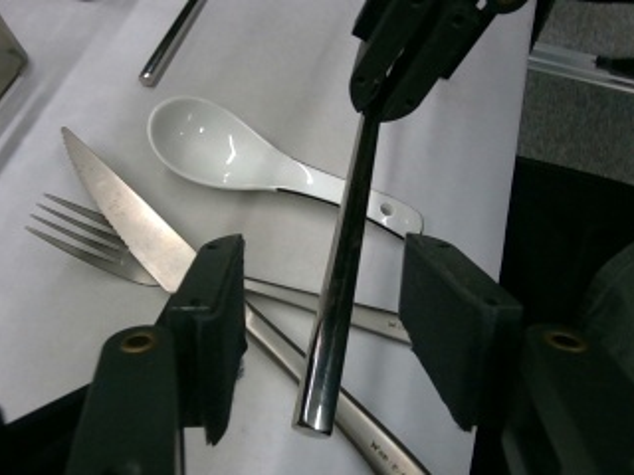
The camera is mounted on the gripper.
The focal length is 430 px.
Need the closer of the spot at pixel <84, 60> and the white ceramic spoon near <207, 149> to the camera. white ceramic spoon near <207, 149>
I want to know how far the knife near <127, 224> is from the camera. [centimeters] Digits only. 18.3
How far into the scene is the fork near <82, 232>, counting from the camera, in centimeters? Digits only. 19.3
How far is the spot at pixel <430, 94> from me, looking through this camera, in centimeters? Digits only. 24.0
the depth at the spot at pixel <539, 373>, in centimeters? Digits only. 6.3
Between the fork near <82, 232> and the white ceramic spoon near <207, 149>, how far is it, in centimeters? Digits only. 7.0
